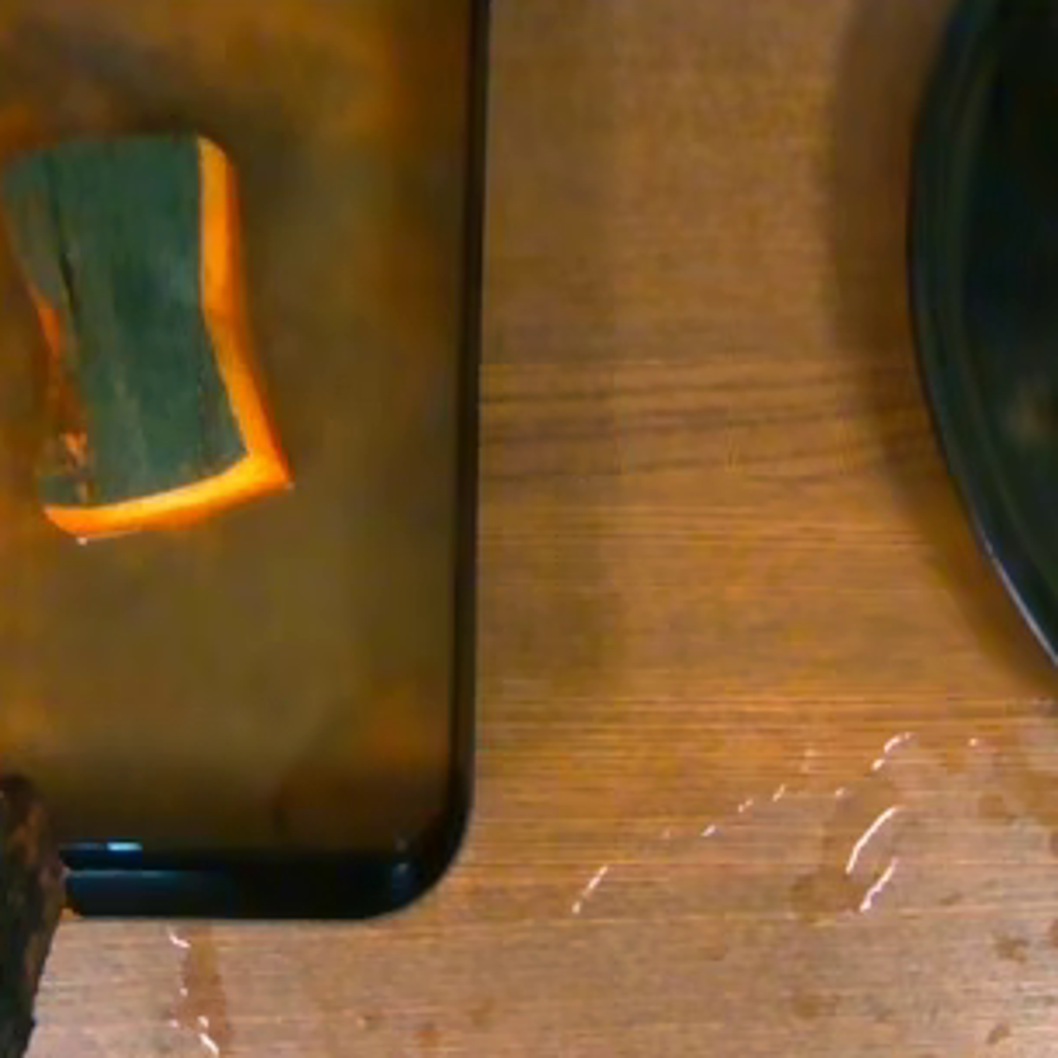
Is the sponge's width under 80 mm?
Yes.
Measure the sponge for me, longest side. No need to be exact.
Roughly 97 mm.
